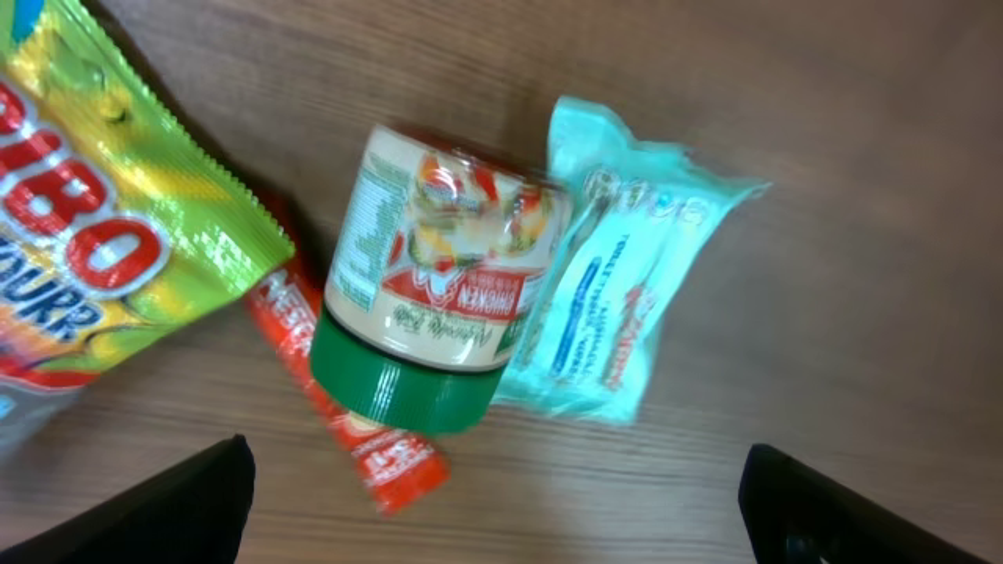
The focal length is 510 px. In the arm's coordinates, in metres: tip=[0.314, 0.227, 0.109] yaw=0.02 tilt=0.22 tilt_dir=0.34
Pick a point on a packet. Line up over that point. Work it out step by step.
Packet: at (655, 202)
Where the gripper would land: (457, 334)
Error right in the picture ≈ 0.078 m
Error up in the picture ≈ 0.027 m
Picture right, in the arm's axes = (cos(yaw), sin(yaw)) = (cos(0.02), sin(0.02)) = (1.000, 0.020)
Picture up, in the arm's axes = (-sin(yaw), cos(yaw)) = (-0.020, 1.000)
Move = error right * picture right + error up * picture up = 0.078 * (1.000, 0.020) + 0.027 * (-0.020, 1.000) = (0.077, 0.029) m
Target = tip + move = (0.314, 0.227) + (0.077, 0.029) = (0.391, 0.256) m
Distance to move = sqrt(0.077^2 + 0.029^2) = 0.082 m
Lined up to begin with (within 0.02 m)? 0.082 >= 0.02, so no
